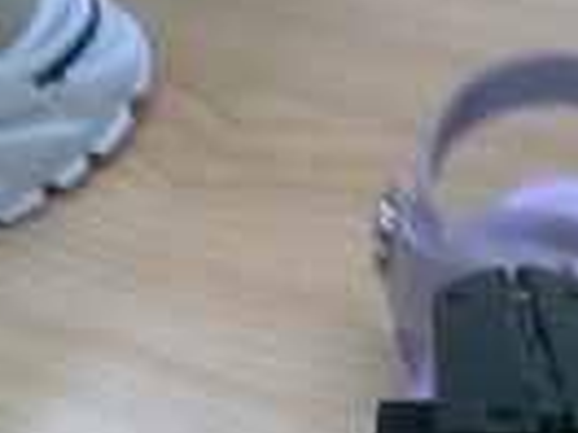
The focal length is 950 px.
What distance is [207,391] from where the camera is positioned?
8.49 inches

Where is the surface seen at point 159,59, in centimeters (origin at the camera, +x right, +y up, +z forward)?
(-3.8, 4.8, 30.8)

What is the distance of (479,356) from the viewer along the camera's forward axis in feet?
0.29

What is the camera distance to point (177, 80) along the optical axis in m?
0.30

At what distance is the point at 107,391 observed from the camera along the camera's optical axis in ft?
0.73

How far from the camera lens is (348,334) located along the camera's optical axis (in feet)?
0.72

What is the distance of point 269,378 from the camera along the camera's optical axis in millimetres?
214

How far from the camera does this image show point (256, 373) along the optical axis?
21.6 cm

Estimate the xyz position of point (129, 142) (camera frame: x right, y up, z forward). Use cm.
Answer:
(-4.4, 2.0, 28.2)

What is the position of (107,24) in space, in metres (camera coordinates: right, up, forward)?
(-0.048, 0.052, 0.276)

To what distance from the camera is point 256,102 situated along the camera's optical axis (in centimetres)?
28.4

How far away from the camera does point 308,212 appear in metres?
0.25
